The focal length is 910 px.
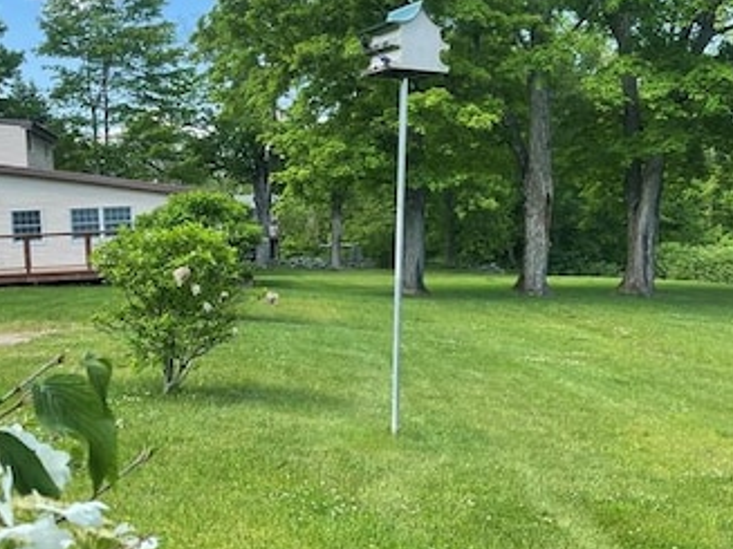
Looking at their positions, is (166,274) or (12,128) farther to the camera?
(12,128)

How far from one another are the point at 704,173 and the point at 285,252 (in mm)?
19599

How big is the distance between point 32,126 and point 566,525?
75.1 ft

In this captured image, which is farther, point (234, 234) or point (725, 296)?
point (725, 296)

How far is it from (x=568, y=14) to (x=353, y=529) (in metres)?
16.2

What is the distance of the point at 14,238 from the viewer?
18893mm

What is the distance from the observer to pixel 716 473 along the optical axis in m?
5.36

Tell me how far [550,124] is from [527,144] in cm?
79

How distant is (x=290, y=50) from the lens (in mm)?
16513

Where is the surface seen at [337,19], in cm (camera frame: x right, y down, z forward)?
(-54, -453, 1627)

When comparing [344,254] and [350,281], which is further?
[344,254]

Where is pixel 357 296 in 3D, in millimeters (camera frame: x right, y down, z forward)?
(-171, 399, 15822)

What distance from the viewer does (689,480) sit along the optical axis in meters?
5.18

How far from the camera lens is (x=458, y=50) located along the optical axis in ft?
54.2

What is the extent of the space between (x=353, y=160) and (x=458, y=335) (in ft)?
19.0

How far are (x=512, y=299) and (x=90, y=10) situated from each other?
20.6 meters

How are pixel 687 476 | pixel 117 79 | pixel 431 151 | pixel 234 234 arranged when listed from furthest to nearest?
pixel 117 79 → pixel 431 151 → pixel 234 234 → pixel 687 476

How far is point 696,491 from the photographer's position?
496 cm

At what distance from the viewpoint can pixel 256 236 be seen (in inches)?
438

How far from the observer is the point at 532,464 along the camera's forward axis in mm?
5283

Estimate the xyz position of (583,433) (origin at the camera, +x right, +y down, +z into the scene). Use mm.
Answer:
(1474, 1089, 6250)

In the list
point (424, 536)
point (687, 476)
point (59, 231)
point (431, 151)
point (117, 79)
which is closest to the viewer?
point (424, 536)

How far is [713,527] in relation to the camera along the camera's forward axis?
434 cm
